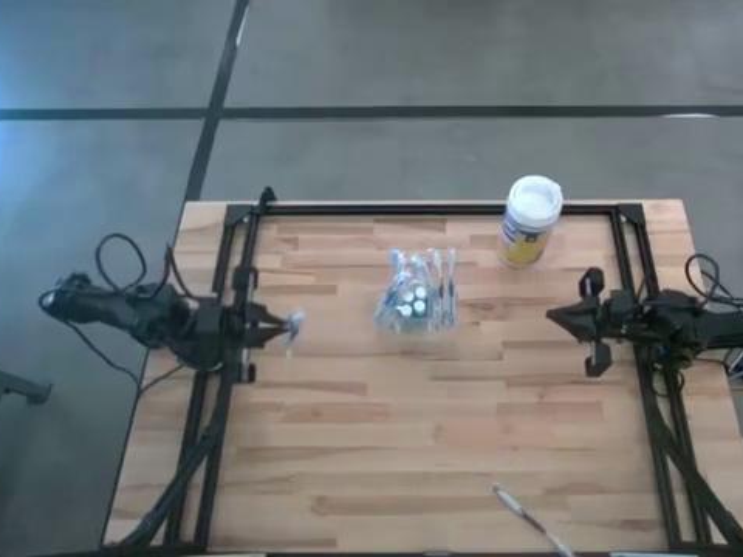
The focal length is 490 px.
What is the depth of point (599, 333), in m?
0.830
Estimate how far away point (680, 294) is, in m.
0.784
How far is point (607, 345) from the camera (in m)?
0.805
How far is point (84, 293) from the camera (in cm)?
81.8
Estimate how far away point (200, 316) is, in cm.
76.9
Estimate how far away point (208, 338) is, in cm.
70.4
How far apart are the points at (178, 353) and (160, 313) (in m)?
0.229
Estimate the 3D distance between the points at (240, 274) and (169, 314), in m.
0.116
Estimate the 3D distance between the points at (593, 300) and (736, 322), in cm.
23.9
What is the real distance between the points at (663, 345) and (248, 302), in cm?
73.9
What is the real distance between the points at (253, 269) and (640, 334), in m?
0.650
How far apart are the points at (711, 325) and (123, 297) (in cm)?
99.0
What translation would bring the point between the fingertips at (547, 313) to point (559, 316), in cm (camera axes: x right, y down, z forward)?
1.9, 0.5, -0.9
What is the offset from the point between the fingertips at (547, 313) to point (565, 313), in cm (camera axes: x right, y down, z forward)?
3.2, 0.0, -0.1
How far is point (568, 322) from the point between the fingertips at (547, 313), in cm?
3.9
